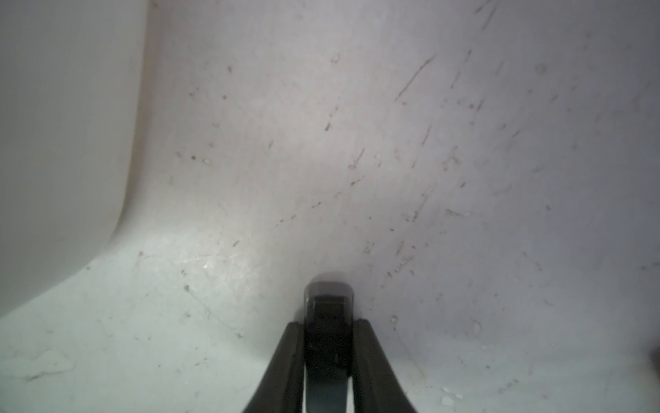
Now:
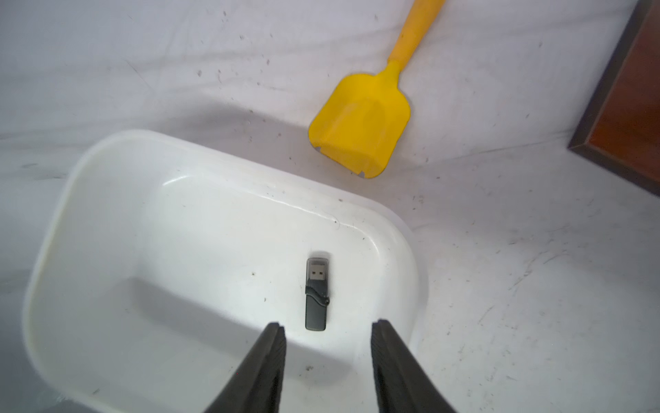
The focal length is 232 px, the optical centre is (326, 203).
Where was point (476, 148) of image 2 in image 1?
out of view
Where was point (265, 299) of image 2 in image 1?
out of view
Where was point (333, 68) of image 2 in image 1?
out of view
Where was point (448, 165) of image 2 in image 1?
out of view
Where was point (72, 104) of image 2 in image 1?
out of view
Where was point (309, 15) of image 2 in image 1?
out of view
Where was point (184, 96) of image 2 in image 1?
out of view
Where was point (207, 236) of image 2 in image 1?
out of view
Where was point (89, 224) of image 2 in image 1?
out of view
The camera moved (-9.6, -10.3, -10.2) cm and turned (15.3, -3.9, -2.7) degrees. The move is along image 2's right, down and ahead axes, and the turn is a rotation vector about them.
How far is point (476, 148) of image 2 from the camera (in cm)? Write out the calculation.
In image 1: out of view, so can't triangulate
Estimated depth ≈ 20.2 cm
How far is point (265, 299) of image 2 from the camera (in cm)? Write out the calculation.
In image 1: out of view, so can't triangulate
Estimated depth ≈ 19.8 cm
